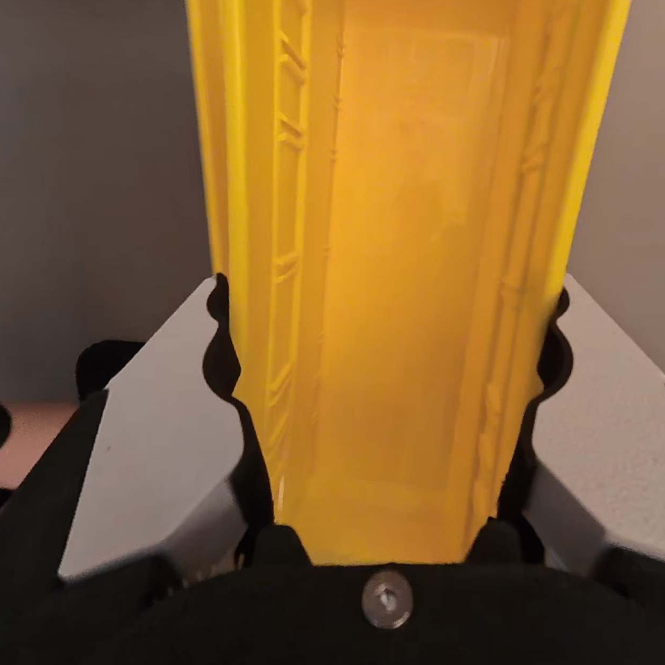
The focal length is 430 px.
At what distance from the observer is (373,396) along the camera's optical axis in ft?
0.788

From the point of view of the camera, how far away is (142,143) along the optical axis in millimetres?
442

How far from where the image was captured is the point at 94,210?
0.484m

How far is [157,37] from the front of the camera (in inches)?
15.71

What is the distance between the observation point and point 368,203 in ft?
0.666

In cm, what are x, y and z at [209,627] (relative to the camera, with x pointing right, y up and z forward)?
(-1.3, -3.2, 5.3)

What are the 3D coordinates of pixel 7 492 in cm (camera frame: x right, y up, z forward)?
(-64.9, -31.9, 102.4)

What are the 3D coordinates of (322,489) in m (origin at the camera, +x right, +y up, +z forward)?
(-0.002, -0.085, 0.247)

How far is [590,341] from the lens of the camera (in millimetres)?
89

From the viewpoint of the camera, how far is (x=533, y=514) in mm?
71

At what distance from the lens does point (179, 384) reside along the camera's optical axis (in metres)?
0.093

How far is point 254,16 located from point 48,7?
435 millimetres

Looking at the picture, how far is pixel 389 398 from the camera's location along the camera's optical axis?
0.238 m
